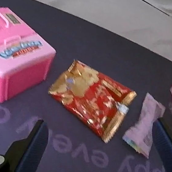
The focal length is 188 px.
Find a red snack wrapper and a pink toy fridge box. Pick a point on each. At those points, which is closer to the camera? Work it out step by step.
Red snack wrapper: at (91, 98), depth ≈ 20.7 cm
Pink toy fridge box: at (6, 52), depth ≈ 16.3 cm
Comparison: 16.3 < 20.7
Closer: pink toy fridge box
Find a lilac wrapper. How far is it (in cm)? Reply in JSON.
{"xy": [145, 126], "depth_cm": 20.5}
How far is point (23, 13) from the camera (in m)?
0.309
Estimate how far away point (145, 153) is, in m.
0.191
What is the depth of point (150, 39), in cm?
52.2
